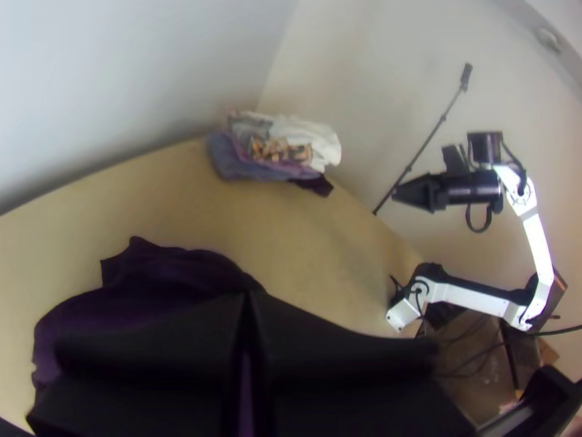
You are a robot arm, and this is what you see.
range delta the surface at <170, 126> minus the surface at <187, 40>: 18.6 cm
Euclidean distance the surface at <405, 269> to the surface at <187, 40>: 88.8 cm
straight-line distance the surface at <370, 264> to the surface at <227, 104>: 78.6 cm
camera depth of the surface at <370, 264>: 66.5 cm
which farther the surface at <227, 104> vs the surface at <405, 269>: the surface at <227, 104>
